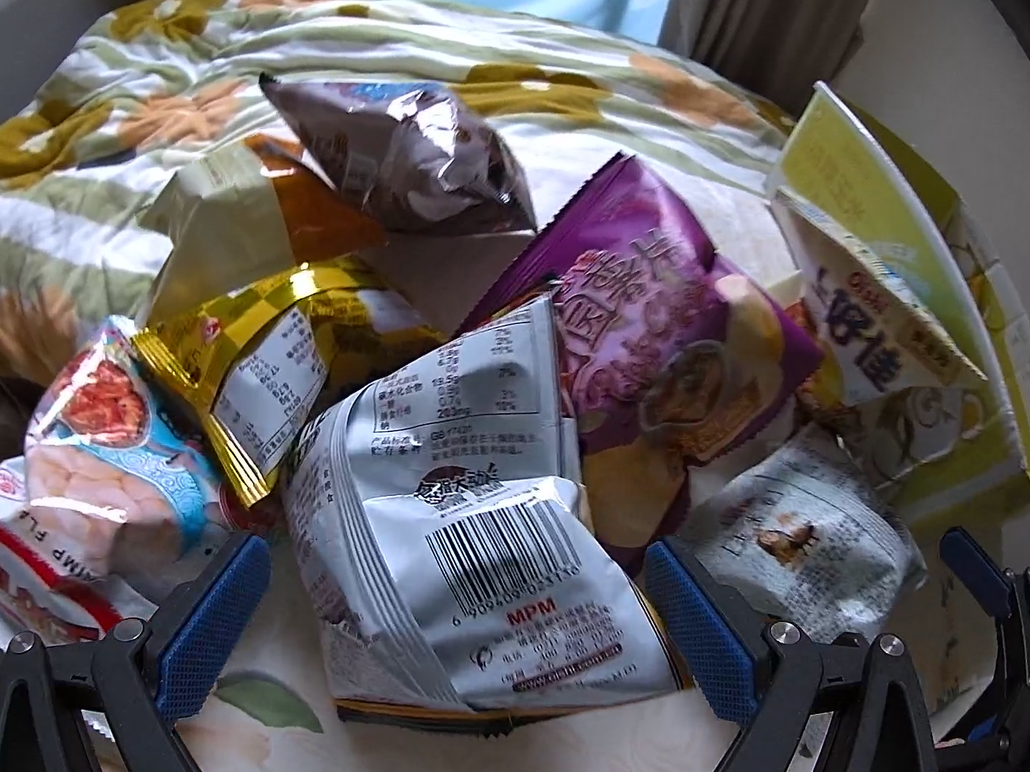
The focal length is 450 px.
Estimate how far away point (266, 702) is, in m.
0.134
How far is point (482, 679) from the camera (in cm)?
8.7
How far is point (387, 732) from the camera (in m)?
0.135
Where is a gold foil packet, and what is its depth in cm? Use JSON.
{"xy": [263, 354], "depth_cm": 13.0}
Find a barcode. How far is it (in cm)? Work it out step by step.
Position in the image: (501, 557)
Endpoints: (445, 579), (563, 528)
Size in pixels = √((563 − 445)² + (579 − 528)²) = 129 px
Actual size ≈ 2.8 cm
Distance from the camera = focal length × actual size ÷ size in pixels = 450 × 2.8 ÷ 129 = 9.8 cm
